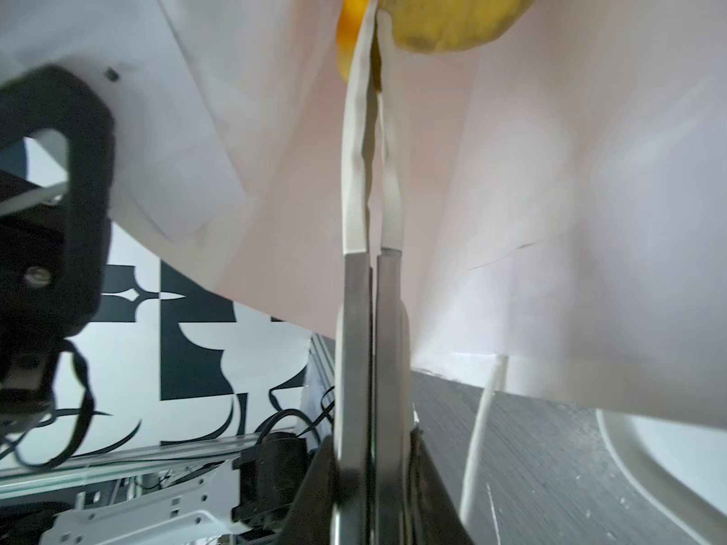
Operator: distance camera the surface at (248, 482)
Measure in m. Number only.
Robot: 0.343
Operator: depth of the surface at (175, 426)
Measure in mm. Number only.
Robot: 641
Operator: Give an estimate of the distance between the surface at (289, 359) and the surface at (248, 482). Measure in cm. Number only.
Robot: 35.3
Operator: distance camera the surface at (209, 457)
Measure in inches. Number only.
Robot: 25.9
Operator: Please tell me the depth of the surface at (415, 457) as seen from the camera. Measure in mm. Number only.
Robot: 80
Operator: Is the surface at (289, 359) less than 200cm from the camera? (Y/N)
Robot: Y
